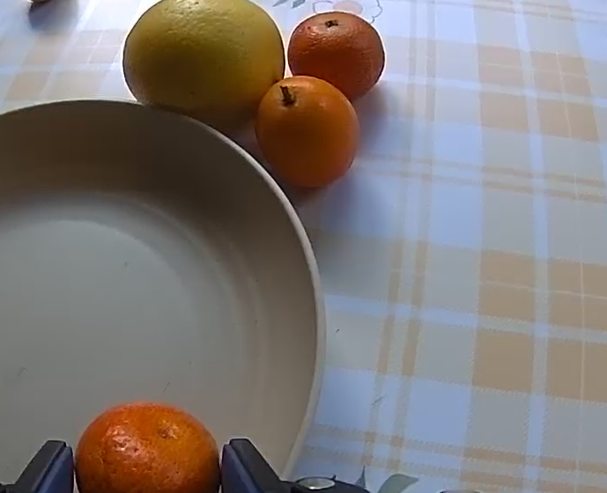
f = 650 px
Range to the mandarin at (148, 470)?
about 0.128 m
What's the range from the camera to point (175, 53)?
about 0.218 m
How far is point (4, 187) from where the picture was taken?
about 0.238 m
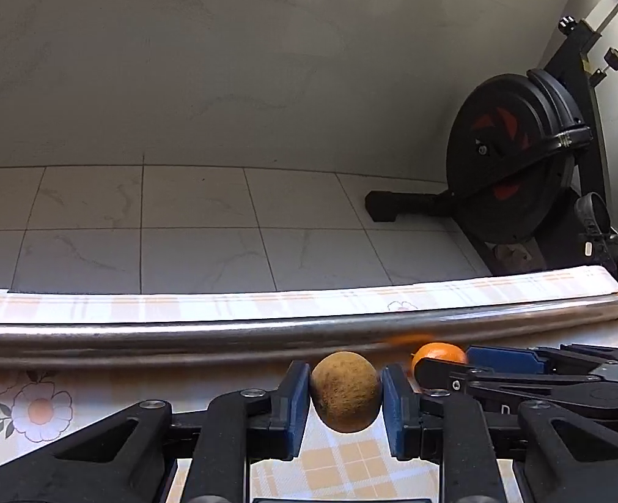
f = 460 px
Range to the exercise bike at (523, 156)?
about 1.014 m
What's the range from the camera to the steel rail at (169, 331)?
about 0.234 m
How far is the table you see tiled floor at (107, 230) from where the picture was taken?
about 1.037 m
